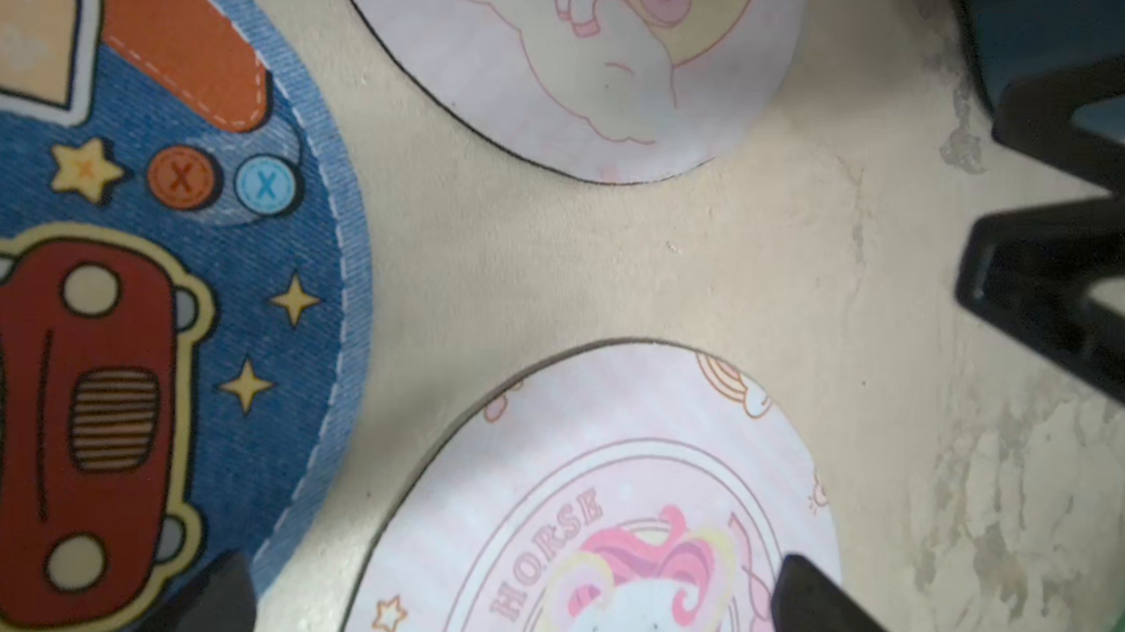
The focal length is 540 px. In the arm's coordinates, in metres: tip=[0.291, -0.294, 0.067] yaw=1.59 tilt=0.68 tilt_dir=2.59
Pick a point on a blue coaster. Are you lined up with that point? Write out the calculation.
Blue coaster: pixel (76, 241)
Where the gripper would land if lowered vertically: (452, 503)
Gap right in the picture ≈ -0.080 m
Gap up in the picture ≈ 0.059 m
Picture right, in the arm's axes = (cos(yaw), sin(yaw)) = (cos(1.59), sin(1.59)) = (-0.019, 1.000)
Picture up, in the arm's axes = (-sin(yaw), cos(yaw)) = (-1.000, -0.019)
Move = gap right · picture right + gap up · picture up = -0.080 · (-0.019, 1.000) + 0.059 · (-1.000, -0.019) = (-0.057, -0.081) m
Goal = tip + move = (0.291, -0.294) + (-0.057, -0.081) = (0.234, -0.375) m
Length of the move = √((-0.057)² + (-0.081)²) = 0.099 m
Lined up (within 0.02 m)? 0.099 ≥ 0.02, so no
